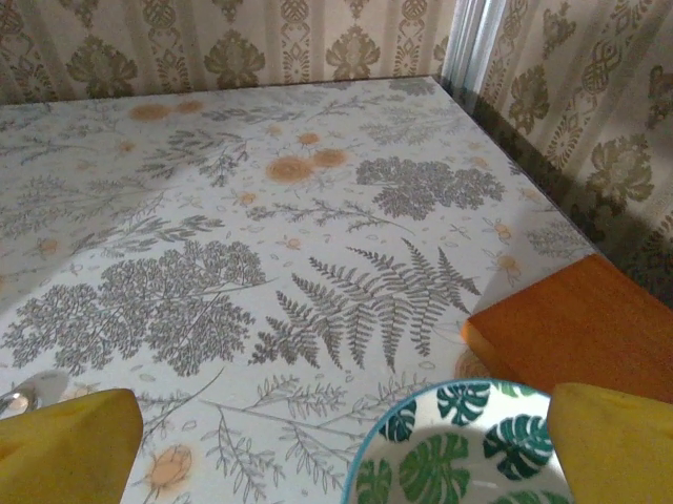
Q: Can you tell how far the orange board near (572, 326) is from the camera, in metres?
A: Estimated at 0.240 metres.
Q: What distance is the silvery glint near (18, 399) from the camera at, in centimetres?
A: Somewhere near 21.3 centimetres.
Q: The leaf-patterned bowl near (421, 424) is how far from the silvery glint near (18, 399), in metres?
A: Just about 0.207 metres.
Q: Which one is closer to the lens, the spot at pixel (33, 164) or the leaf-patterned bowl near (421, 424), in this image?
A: The leaf-patterned bowl near (421, 424), it seems.
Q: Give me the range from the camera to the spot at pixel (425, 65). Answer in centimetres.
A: Approximately 53.4 centimetres.
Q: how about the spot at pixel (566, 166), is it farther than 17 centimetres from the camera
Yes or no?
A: yes
